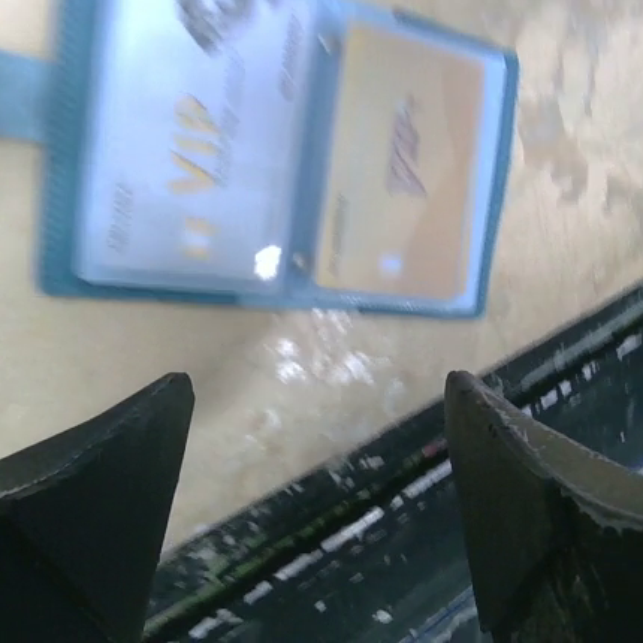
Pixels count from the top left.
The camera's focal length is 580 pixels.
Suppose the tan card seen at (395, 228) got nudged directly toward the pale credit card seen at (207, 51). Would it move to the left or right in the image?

Left.

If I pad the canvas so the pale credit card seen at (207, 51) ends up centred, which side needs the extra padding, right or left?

Left.

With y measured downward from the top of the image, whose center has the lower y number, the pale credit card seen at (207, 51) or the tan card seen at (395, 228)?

The pale credit card.

